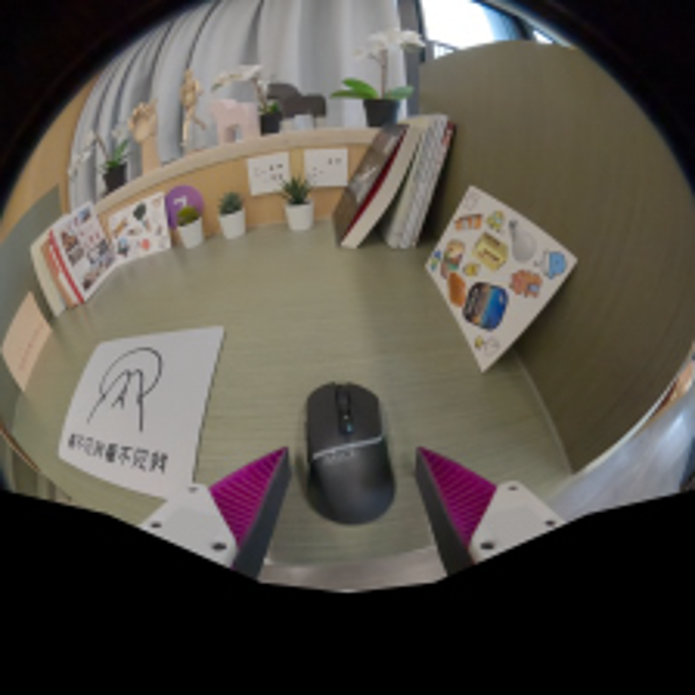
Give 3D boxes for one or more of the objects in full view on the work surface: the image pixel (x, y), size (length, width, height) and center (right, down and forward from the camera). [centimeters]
- black computer mouse: [349, 473]; [10.0, 5.5, 4.0]; [0.0, 7.4, 18.1] cm

